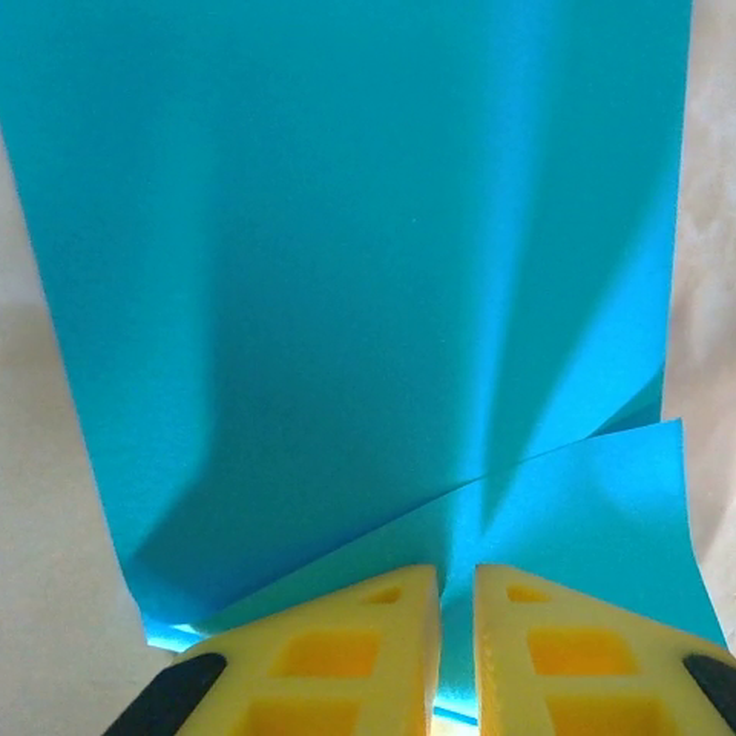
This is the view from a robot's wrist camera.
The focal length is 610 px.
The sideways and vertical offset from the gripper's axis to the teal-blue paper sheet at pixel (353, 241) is 0.01 m left and 0.05 m up.
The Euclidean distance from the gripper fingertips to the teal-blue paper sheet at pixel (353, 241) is 0.06 m.
